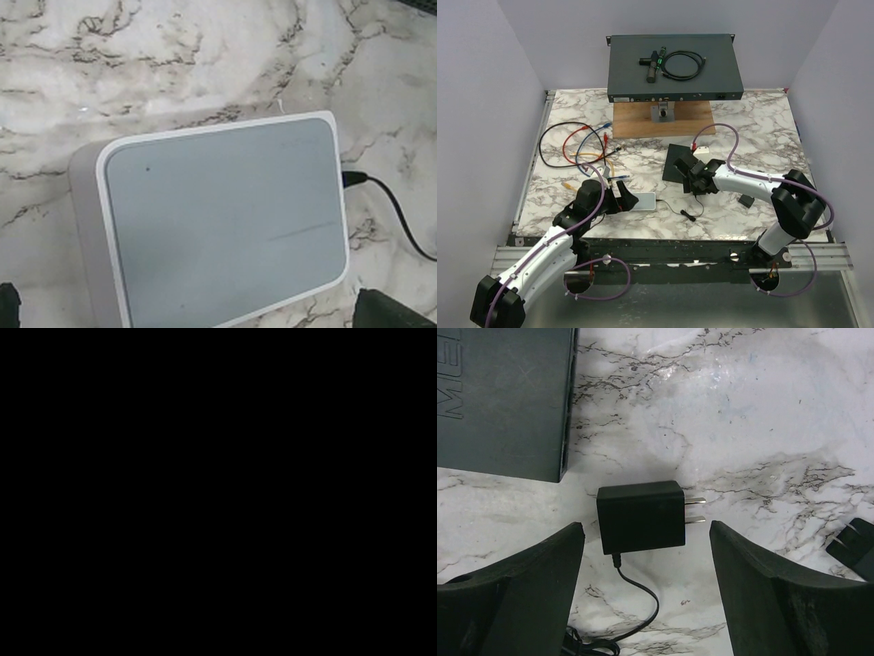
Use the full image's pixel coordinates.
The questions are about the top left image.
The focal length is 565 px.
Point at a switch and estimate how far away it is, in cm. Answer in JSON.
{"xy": [221, 226], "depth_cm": 19.2}
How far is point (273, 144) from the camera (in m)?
0.203
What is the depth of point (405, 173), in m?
0.282
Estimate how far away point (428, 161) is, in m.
0.293
